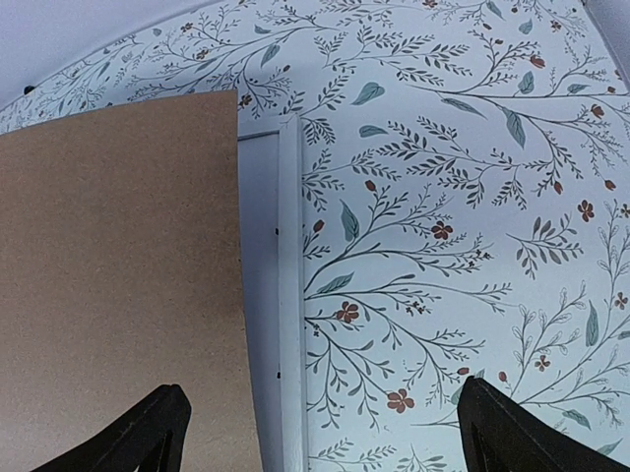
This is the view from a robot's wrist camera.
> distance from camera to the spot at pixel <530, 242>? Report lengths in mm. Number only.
216
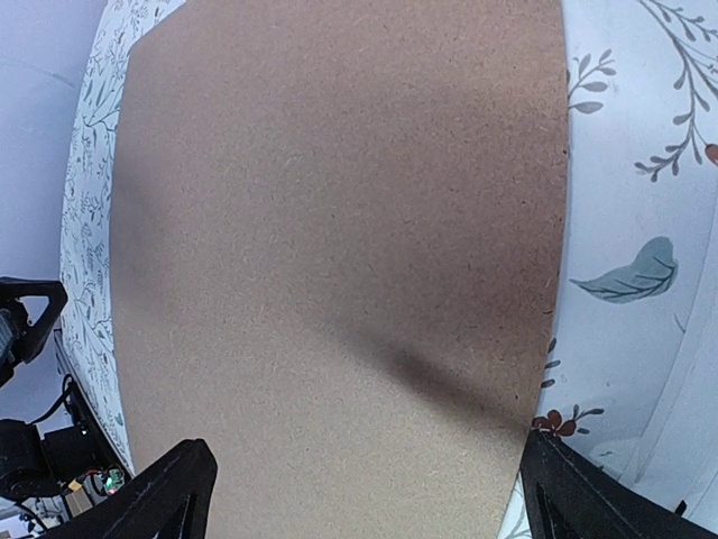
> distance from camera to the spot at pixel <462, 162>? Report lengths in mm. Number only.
103
